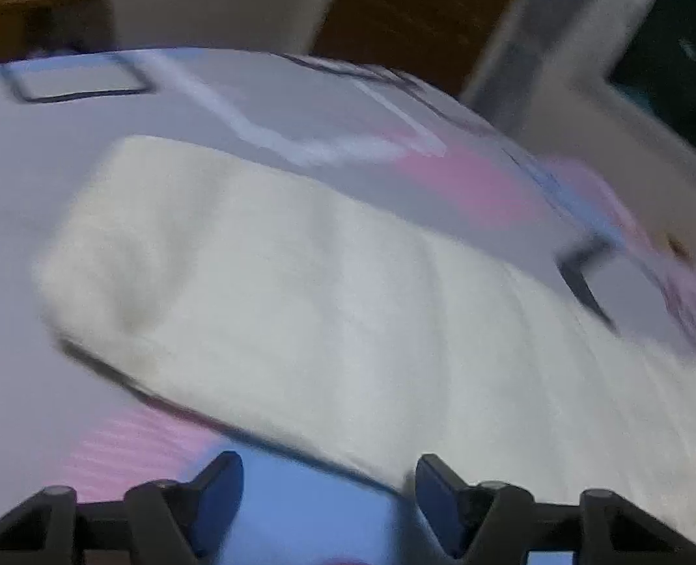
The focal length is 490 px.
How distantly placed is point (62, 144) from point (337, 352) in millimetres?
206

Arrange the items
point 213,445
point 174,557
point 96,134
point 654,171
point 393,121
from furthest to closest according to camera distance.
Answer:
point 654,171, point 393,121, point 96,134, point 213,445, point 174,557

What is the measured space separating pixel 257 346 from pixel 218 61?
14.02 inches

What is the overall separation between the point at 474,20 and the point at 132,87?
64.46 inches

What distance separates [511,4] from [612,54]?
0.398m

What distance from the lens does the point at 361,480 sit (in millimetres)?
164

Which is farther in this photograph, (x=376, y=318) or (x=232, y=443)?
(x=376, y=318)

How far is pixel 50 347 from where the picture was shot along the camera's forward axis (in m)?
0.157

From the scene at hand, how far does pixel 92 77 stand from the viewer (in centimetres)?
31.1

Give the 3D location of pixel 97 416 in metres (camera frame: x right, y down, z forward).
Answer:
(-0.086, 0.044, 0.147)

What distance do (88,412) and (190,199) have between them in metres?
0.105

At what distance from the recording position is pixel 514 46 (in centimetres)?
151.0

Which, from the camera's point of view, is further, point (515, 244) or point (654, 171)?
point (654, 171)

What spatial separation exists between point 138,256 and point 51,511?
11.7 cm

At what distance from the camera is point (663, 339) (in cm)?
39.1

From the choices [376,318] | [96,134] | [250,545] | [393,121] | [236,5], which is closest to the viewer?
[250,545]

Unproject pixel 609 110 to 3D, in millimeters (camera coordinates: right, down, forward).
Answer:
(936, -658, 1514)

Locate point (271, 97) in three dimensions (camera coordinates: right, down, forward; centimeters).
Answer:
(-6.4, -16.1, 39.6)

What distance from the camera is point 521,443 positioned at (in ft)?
0.609

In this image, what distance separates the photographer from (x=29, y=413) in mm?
136

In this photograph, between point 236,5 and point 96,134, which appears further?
point 236,5

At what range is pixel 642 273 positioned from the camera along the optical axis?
50.2 cm

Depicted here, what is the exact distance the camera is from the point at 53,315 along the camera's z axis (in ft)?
0.490
